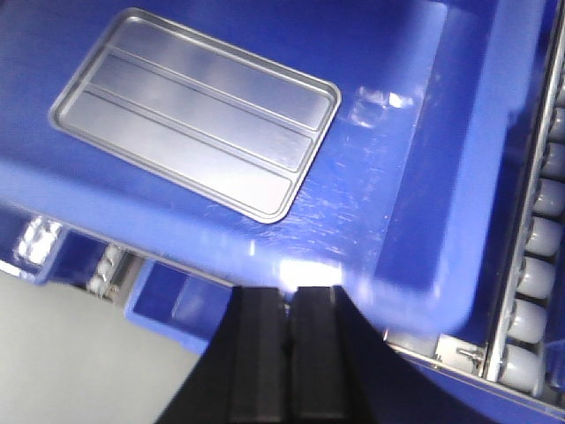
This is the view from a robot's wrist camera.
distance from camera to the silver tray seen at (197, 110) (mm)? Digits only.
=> 410
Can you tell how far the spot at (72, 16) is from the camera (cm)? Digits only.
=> 45.2
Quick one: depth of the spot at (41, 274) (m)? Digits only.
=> 0.755
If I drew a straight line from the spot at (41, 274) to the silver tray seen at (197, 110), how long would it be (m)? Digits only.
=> 0.524
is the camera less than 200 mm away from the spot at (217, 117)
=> No
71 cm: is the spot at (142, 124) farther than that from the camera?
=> No
